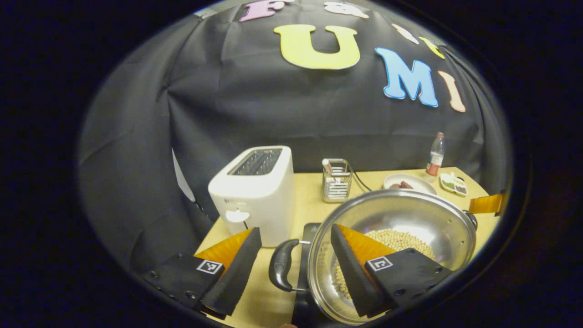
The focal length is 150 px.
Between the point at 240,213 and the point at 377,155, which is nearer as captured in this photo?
the point at 240,213

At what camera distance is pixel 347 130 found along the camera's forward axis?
49.3 centimetres

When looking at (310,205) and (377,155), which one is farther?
(377,155)

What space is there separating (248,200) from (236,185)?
0.04 m

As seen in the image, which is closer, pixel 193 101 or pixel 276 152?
pixel 276 152

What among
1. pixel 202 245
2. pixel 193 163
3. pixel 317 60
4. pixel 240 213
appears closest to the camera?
pixel 240 213

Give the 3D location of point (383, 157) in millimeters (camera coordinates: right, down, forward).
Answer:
(389, -46, 530)

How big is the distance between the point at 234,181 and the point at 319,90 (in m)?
0.44

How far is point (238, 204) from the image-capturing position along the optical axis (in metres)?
0.19

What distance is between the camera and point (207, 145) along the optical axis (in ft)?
1.71

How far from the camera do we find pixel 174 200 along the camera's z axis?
459 millimetres

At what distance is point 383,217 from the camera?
217mm

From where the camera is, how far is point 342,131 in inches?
19.60

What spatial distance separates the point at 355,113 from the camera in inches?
18.34

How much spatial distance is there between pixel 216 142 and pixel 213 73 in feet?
1.08

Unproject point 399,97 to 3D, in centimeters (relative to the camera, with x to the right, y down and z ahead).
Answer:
(45.3, -33.0, 41.6)

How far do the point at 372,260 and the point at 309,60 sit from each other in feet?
1.93

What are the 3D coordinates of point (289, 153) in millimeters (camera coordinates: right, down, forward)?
(-5, -36, 339)

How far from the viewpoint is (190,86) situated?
1.309ft

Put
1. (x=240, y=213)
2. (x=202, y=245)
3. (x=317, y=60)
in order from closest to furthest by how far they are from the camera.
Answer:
1. (x=240, y=213)
2. (x=202, y=245)
3. (x=317, y=60)

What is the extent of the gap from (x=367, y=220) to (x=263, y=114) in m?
0.47

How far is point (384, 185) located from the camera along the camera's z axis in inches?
15.89

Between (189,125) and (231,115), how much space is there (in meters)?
0.20
